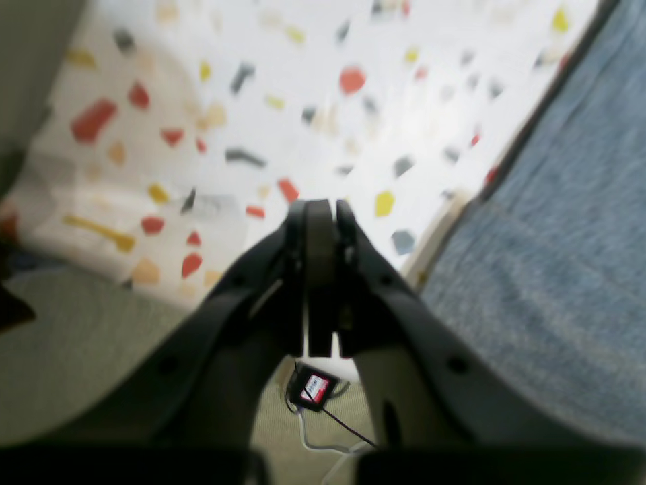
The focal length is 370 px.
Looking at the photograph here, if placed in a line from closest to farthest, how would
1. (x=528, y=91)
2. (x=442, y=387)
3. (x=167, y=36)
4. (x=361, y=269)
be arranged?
(x=442, y=387) < (x=361, y=269) < (x=167, y=36) < (x=528, y=91)

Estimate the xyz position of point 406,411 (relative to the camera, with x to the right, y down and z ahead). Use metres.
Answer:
(0.016, 0.033, 0.072)

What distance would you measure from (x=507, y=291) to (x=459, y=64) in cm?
12.2

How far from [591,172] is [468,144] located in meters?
0.072

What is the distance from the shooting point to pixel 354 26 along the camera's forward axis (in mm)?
163

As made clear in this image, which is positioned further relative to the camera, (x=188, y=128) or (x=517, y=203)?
(x=517, y=203)

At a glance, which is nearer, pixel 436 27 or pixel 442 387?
pixel 442 387

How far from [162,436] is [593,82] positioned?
232 mm

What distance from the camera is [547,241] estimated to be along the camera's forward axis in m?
0.201

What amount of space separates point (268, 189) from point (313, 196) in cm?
2.2

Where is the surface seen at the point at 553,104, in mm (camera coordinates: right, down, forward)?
(115, -69, 184)

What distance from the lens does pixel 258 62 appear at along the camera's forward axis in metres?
0.159

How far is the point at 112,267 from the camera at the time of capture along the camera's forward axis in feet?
0.508

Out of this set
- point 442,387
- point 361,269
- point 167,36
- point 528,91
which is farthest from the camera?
point 528,91

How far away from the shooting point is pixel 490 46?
0.569 ft

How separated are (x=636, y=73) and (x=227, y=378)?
23.9cm

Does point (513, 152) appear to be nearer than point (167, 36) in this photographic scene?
No

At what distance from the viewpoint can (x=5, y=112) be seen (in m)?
0.148

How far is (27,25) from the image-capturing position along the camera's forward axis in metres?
0.143

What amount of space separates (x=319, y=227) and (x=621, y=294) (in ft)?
0.689

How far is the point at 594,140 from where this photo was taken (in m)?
0.191

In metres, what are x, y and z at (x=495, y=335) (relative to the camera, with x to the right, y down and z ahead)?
(0.099, 0.053, 0.211)

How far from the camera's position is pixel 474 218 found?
19.3 cm
